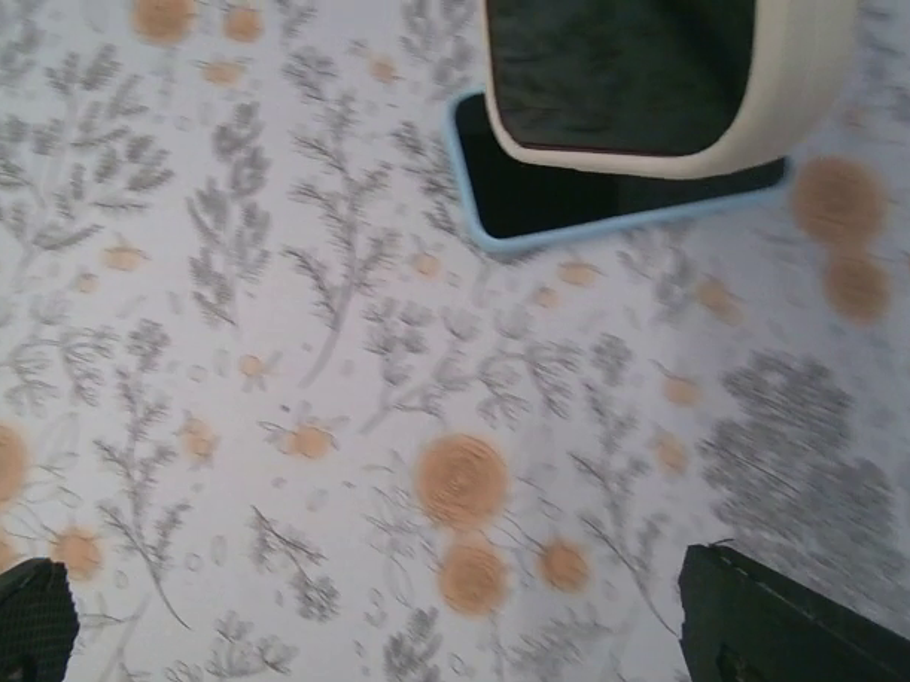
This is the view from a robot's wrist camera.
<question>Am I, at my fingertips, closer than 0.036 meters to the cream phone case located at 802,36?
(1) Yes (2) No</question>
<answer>2</answer>
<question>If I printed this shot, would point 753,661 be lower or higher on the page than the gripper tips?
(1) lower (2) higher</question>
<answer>1</answer>
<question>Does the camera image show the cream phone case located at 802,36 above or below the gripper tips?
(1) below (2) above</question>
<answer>2</answer>
